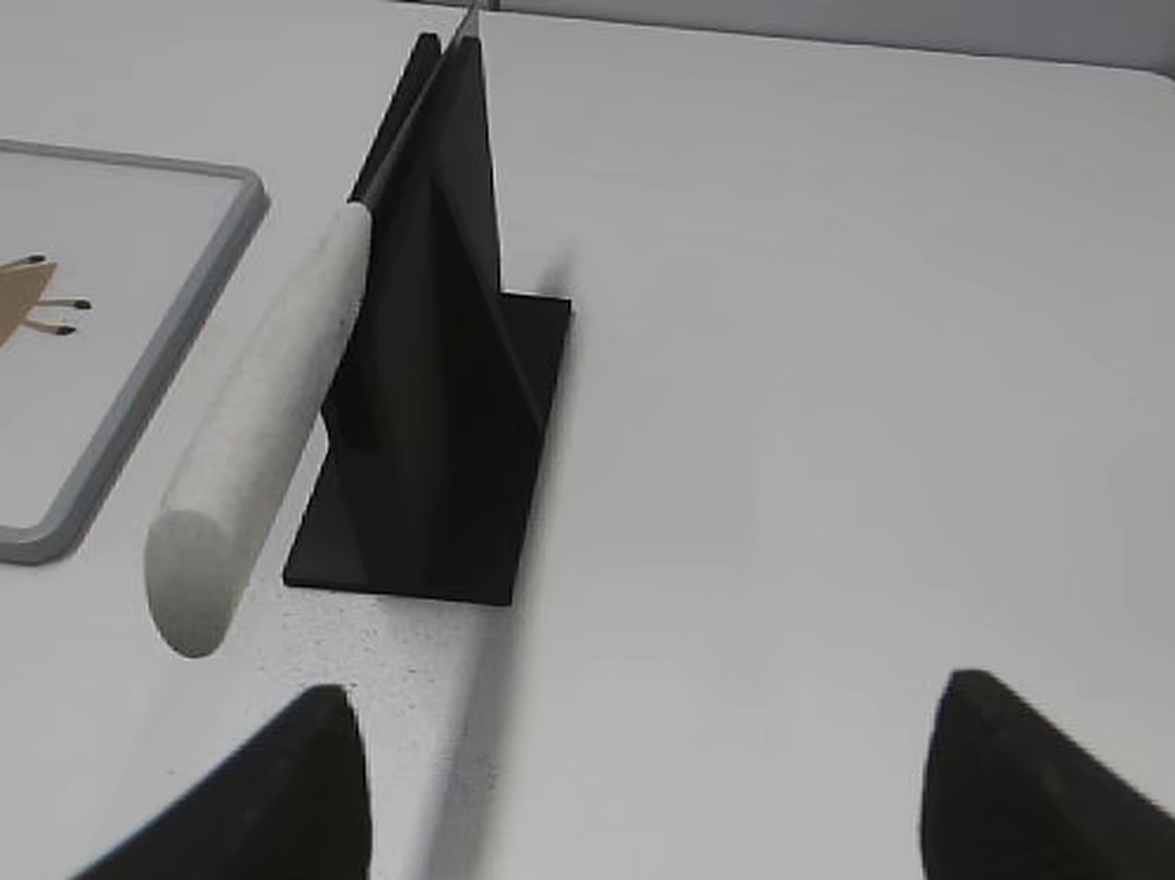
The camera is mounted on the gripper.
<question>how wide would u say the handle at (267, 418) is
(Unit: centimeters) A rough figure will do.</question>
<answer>Around 2 cm.</answer>
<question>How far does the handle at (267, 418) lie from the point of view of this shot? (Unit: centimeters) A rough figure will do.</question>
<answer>Around 25 cm.</answer>
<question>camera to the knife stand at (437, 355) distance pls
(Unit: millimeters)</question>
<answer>Around 384 mm.</answer>
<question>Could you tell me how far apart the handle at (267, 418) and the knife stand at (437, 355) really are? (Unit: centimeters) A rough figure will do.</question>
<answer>Around 14 cm.</answer>
